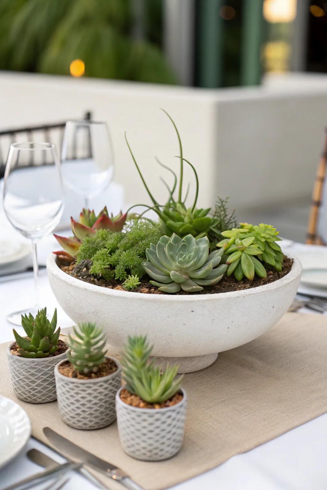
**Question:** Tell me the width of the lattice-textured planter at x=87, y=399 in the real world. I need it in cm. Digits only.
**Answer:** 6.8

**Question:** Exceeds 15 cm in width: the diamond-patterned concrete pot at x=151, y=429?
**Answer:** no

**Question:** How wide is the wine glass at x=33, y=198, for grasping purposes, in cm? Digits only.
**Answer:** 7.8

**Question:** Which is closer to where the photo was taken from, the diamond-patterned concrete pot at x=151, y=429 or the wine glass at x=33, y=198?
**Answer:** diamond-patterned concrete pot

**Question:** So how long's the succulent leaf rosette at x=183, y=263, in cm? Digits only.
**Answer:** 9.3

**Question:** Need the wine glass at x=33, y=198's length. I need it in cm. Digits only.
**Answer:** 24.0

